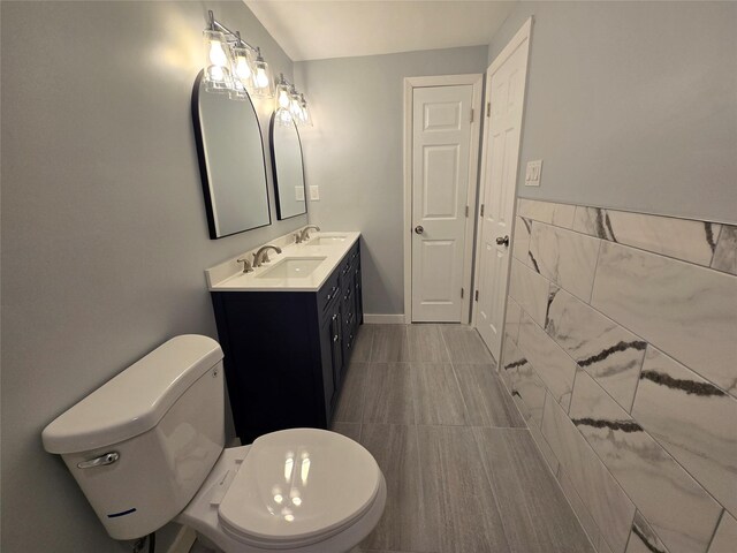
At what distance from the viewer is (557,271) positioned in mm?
1332

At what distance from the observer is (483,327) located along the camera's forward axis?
255 cm

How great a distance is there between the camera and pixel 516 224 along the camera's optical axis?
70.4 inches

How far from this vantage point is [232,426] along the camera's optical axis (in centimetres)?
157

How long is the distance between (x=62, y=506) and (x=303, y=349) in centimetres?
85

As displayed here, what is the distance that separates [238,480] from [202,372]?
0.34 meters

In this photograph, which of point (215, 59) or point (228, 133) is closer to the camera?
point (215, 59)

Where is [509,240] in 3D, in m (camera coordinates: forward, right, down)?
(1.88, 0.88, -0.23)

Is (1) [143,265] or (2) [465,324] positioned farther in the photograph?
(2) [465,324]

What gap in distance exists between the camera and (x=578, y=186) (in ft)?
3.89

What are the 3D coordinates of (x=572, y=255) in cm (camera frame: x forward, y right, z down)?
(121, 82, -9)

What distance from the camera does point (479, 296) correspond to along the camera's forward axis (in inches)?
103

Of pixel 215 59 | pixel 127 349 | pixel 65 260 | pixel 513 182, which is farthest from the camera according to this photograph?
pixel 513 182

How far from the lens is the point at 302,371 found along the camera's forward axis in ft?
4.81

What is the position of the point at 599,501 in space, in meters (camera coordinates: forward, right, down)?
(1.09, 0.83, 0.81)

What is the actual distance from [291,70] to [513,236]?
84.7 inches

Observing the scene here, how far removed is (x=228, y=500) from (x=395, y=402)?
1.21 metres

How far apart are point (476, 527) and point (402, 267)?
1949 mm

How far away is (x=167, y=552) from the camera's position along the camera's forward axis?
1066 mm

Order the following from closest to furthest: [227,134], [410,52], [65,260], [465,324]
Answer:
[65,260] → [227,134] → [410,52] → [465,324]

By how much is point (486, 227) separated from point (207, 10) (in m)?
2.10

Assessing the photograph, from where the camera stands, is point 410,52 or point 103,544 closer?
point 103,544

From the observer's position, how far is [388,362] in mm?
2334
